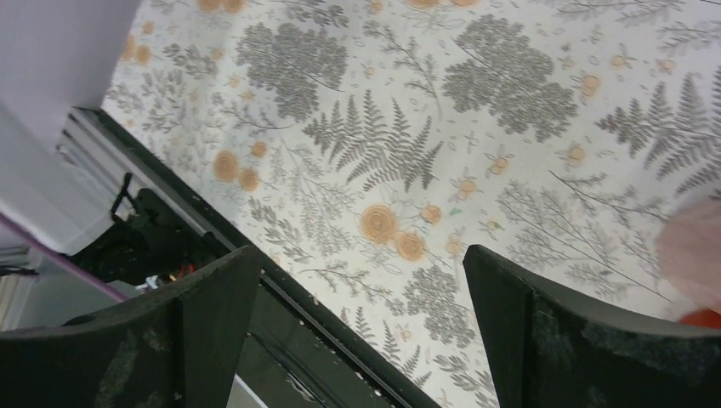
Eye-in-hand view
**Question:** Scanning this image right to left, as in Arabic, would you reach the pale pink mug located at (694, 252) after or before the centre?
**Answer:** Before.

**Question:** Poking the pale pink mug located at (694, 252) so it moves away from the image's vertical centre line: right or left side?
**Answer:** Left.

